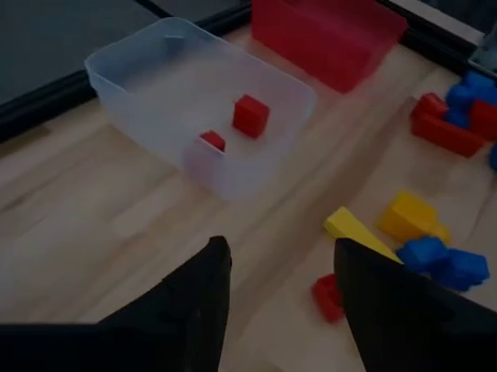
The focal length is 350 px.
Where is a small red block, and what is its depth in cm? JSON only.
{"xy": [446, 135], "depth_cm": 40.8}
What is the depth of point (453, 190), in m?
0.38
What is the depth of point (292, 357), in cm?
25.1
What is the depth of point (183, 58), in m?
0.40
